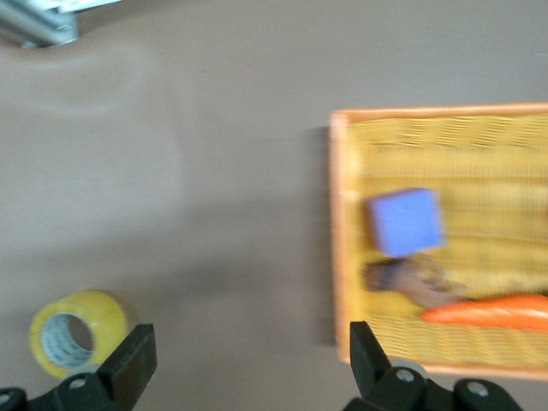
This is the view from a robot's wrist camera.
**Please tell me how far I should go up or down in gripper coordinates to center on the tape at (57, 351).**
down by 6.3in

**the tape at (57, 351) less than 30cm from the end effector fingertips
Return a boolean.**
false

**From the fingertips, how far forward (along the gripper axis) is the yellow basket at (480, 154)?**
~9.0in

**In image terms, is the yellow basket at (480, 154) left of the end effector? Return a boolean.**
false

